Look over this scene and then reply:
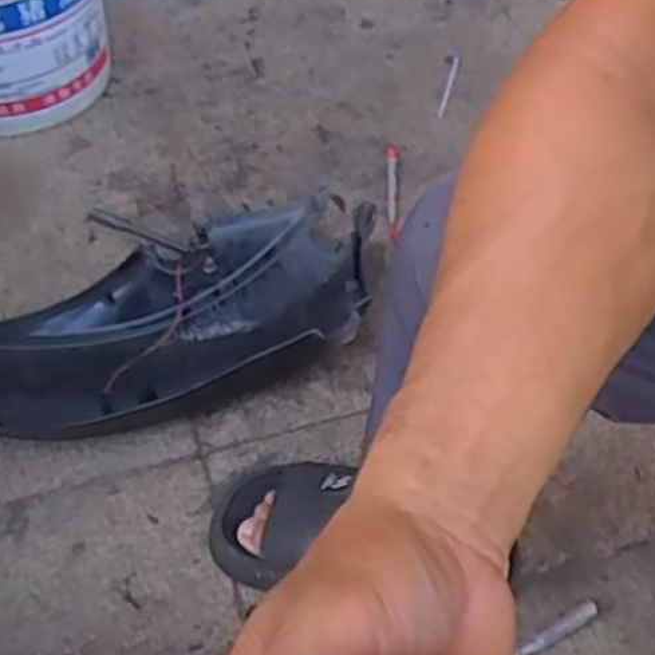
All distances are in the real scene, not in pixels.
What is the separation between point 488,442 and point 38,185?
85.0 cm

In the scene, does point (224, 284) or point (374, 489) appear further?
point (224, 284)

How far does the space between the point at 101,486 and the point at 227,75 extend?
23.62 inches

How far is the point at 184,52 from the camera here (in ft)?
3.901

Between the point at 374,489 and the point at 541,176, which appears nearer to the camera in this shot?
the point at 374,489

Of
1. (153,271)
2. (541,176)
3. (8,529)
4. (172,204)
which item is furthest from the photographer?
(172,204)

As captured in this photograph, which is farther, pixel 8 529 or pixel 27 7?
pixel 27 7

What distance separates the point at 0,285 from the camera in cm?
93.4

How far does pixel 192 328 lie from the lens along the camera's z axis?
0.900 metres

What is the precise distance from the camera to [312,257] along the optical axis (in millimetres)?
955

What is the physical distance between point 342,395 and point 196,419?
0.144 meters

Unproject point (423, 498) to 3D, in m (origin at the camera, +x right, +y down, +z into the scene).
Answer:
(0.029, 0.052, 0.276)

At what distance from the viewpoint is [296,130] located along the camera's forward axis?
3.614 feet

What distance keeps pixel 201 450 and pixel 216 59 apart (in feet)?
1.930

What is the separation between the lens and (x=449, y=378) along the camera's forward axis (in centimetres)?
29.9

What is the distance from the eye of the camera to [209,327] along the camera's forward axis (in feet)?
2.966

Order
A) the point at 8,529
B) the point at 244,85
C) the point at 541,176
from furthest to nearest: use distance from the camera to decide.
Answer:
the point at 244,85
the point at 8,529
the point at 541,176

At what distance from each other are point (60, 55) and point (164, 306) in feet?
1.127

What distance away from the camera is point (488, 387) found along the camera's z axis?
0.972ft

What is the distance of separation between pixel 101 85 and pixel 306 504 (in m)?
0.631

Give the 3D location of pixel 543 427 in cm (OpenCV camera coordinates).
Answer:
(7.2, 3.4, 30.3)

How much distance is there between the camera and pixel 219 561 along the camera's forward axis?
76.1cm

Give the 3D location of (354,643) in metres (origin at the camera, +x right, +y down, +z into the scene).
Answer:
(0.007, 0.079, 0.227)
